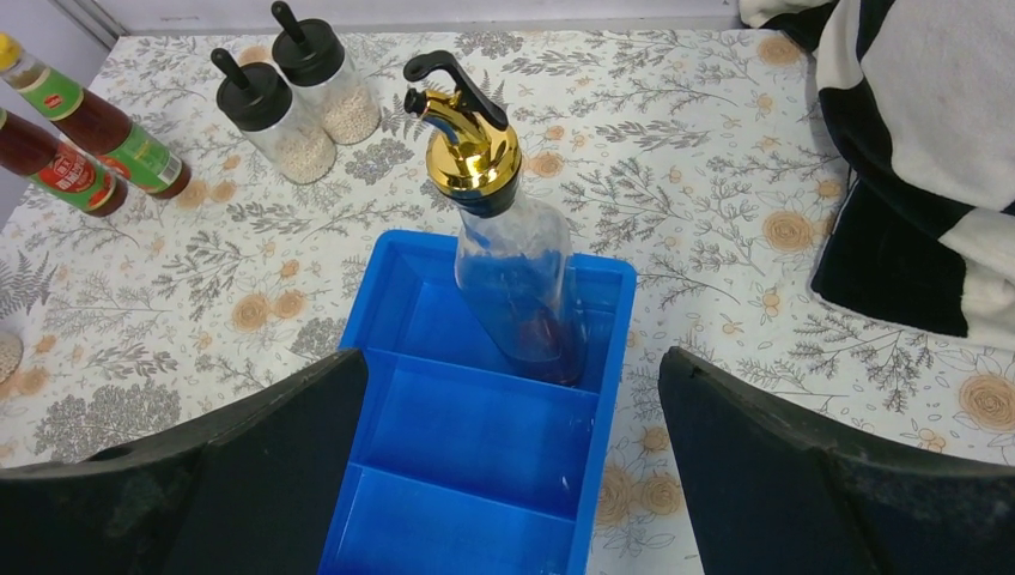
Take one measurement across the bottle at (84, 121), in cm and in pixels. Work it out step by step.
Physical size ~ 4.9 cm
Edges: (72, 140), (101, 98)
Apparent size = sqrt((101 - 72)**2 + (140 - 98)**2) = 51 px
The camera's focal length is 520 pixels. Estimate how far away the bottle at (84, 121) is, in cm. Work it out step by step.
Depth = focal length * physical size / apparent size = 520 * 4.9 / 51 = 50.0 cm
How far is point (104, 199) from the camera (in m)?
0.568
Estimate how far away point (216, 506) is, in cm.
7.6
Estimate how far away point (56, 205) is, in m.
0.606
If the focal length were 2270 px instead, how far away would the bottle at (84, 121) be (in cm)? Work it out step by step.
Depth = focal length * physical size / apparent size = 2270 * 4.9 / 51 = 218.1 cm
